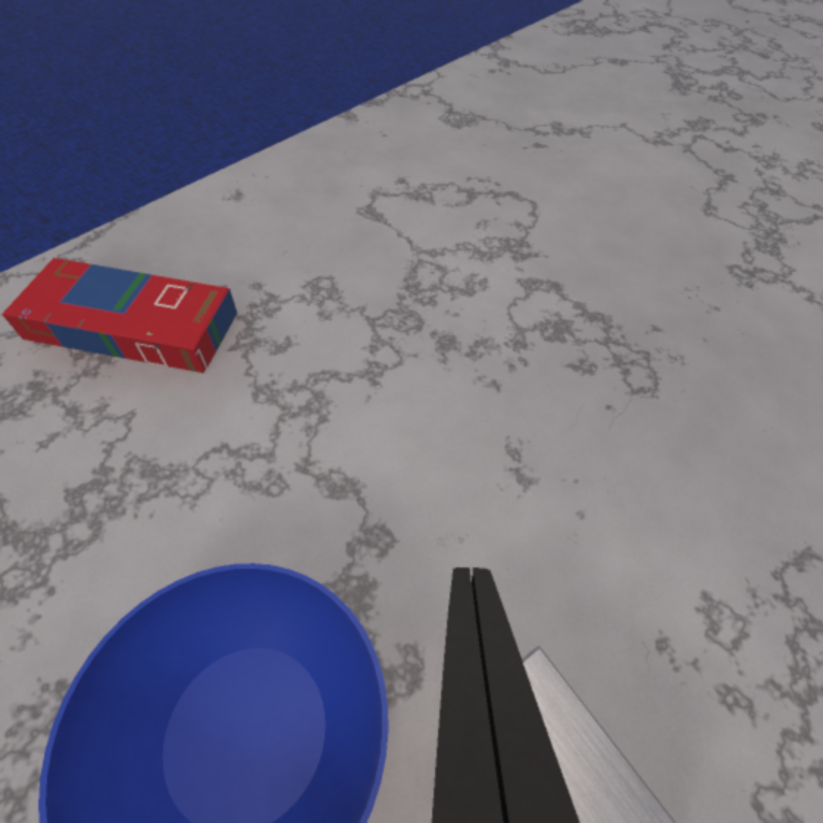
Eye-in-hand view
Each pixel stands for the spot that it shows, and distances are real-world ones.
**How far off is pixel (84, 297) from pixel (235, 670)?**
Around 18 centimeters.

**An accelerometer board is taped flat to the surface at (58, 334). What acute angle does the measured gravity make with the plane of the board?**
Around 0 degrees.

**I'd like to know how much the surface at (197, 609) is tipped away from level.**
Around 59 degrees.

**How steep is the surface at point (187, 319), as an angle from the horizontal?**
Around 0 degrees.

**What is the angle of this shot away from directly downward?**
Around 35 degrees.

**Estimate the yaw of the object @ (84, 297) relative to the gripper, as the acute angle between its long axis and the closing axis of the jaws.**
Around 9 degrees.

